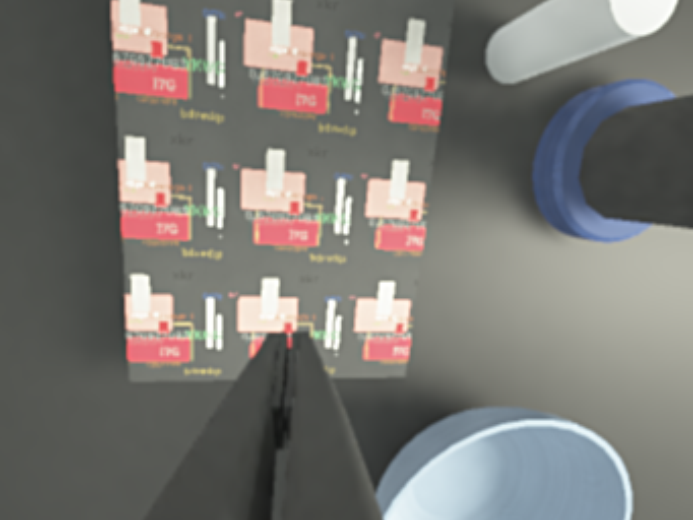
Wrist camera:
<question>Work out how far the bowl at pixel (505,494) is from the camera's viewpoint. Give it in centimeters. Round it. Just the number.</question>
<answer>29</answer>
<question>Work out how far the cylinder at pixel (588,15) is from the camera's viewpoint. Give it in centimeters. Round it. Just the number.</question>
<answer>17</answer>
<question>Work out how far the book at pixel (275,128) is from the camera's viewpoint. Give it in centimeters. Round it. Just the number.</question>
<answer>19</answer>
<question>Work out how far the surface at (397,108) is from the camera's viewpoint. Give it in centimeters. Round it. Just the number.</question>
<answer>20</answer>
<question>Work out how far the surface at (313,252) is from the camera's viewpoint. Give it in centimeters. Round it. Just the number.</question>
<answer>21</answer>
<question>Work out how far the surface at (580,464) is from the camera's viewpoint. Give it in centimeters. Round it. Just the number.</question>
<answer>27</answer>
